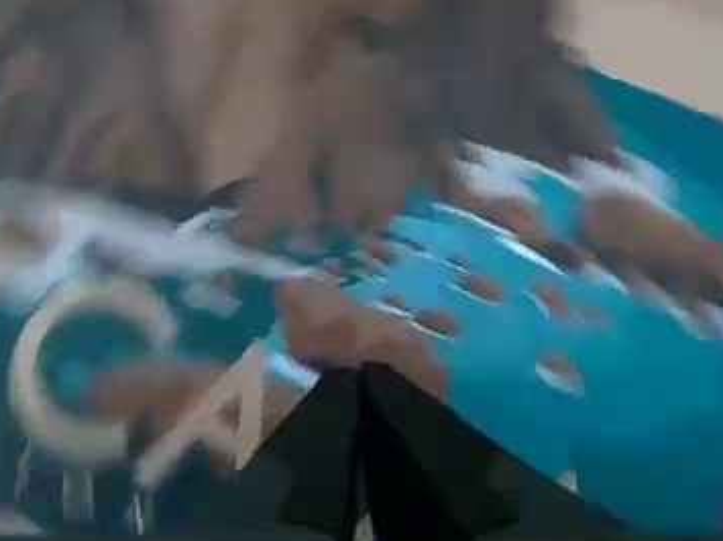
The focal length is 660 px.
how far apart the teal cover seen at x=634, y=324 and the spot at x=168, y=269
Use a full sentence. The distance of the teal cover seen at x=634, y=324 from the spot at x=168, y=269 is about 3.0 inches.
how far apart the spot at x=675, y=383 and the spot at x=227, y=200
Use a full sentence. The distance of the spot at x=675, y=383 from the spot at x=227, y=200 is about 3.1 inches.
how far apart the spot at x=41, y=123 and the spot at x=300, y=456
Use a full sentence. The distance of the spot at x=41, y=123 from the spot at x=300, y=456 is about 3.1 inches.
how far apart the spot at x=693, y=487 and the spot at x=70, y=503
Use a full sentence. The distance of the spot at x=693, y=487 from the spot at x=70, y=503 is about 3.9 inches.
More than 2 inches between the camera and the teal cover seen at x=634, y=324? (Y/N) Y
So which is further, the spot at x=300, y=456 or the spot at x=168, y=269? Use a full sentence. As for the spot at x=300, y=456 and the spot at x=168, y=269, the farther away is the spot at x=168, y=269.
